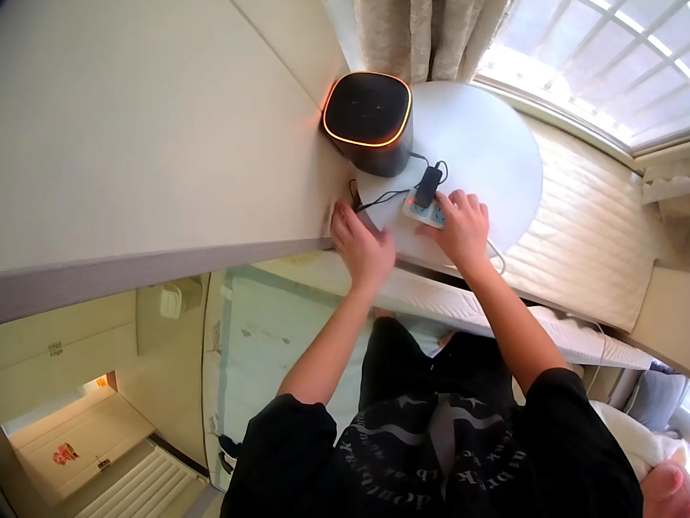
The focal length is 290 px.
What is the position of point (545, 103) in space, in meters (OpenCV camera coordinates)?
(0.585, -0.464, 0.626)

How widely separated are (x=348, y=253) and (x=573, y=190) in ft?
2.571

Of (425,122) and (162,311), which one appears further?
(162,311)

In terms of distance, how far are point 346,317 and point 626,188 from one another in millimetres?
1051

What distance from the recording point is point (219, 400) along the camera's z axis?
1.564m

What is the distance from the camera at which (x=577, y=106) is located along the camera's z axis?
2.311 feet

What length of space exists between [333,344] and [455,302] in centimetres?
29.1

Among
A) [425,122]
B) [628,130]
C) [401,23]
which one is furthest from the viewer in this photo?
[628,130]

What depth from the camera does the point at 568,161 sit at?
70.3cm

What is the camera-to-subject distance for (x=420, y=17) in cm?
33.7

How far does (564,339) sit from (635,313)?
1.817 ft

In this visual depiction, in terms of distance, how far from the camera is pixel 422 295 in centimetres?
58.7

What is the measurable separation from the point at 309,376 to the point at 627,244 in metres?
1.117

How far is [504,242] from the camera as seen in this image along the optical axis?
1.720ft

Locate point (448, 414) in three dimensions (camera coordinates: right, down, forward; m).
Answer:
(0.136, 0.214, 0.343)

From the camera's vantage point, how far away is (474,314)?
58.6cm

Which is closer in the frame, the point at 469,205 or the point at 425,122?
the point at 469,205

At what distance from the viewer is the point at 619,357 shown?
59.3cm

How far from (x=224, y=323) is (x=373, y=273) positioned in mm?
1295

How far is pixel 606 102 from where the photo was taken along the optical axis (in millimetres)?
612

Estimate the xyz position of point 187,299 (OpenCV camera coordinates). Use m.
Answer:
(-1.123, 0.285, 1.845)

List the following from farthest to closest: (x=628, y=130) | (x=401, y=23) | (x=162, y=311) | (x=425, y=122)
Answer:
(x=162, y=311), (x=628, y=130), (x=425, y=122), (x=401, y=23)
